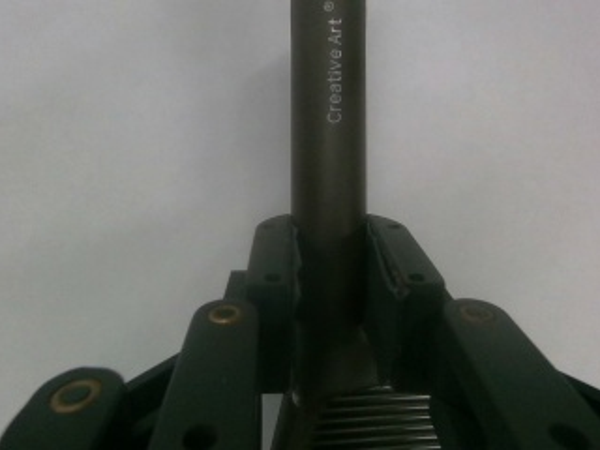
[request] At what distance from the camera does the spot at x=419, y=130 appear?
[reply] The depth is 14.7 cm.
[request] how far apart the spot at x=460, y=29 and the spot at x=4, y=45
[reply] It comes to 15.8 cm.
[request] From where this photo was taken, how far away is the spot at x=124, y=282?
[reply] I'd estimate 11.7 cm.
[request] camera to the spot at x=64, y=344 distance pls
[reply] The spot at x=64, y=344 sits about 11.1 cm away.
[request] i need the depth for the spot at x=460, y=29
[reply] Around 15.8 cm.
